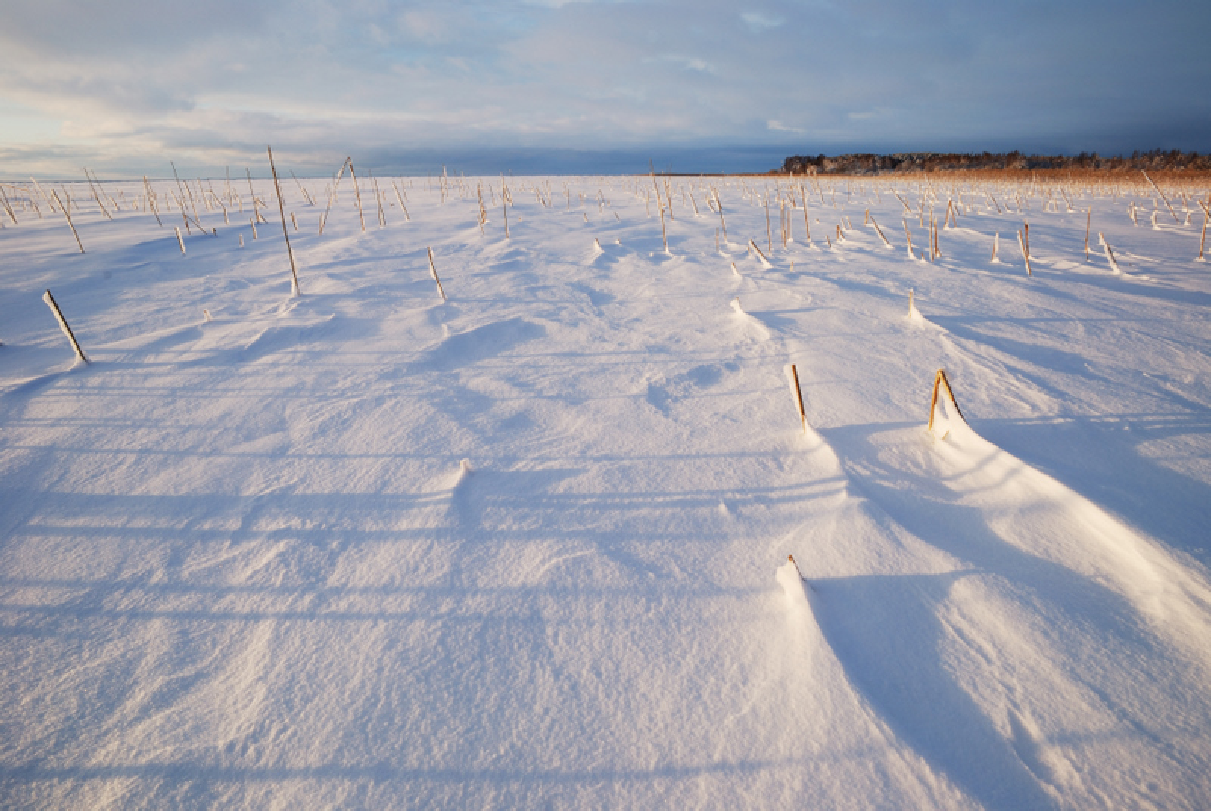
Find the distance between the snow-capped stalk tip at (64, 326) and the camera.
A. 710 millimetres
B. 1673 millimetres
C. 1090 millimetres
B. 1673 millimetres
